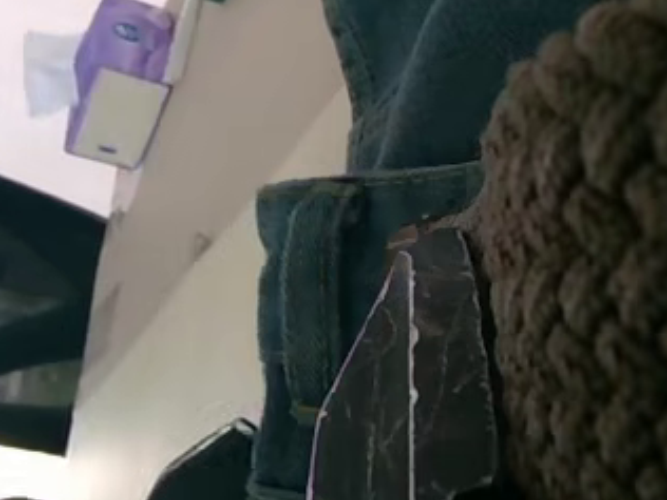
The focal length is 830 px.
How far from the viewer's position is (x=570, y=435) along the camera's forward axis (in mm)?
63

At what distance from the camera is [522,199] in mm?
70

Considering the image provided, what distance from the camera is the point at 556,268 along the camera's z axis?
2.59 inches

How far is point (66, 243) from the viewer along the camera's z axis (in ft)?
3.377

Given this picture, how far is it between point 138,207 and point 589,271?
2.224 feet

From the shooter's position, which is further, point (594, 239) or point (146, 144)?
point (146, 144)

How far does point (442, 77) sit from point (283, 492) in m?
0.103

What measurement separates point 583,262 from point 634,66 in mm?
16

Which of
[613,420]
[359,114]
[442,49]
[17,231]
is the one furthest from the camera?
[17,231]

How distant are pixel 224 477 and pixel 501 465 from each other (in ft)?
0.550

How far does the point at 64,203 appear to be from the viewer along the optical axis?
0.973 meters

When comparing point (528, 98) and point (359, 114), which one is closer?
point (528, 98)

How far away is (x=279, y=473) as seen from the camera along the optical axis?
0.649 feet

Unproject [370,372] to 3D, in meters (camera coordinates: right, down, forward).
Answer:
(0.003, 0.010, 0.074)

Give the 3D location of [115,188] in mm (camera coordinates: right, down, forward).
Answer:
(-218, -64, 867)

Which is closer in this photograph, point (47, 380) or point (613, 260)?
point (613, 260)

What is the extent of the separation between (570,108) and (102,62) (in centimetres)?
65.9

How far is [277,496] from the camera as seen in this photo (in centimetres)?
19.9

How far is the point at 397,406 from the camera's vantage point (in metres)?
0.069

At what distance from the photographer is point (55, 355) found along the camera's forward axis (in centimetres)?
118.9

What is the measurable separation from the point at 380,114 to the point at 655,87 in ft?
0.673

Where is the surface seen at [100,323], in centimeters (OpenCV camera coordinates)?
(-19.5, 6.0, 74.2)

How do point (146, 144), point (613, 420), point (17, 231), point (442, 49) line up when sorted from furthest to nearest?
point (17, 231)
point (146, 144)
point (442, 49)
point (613, 420)
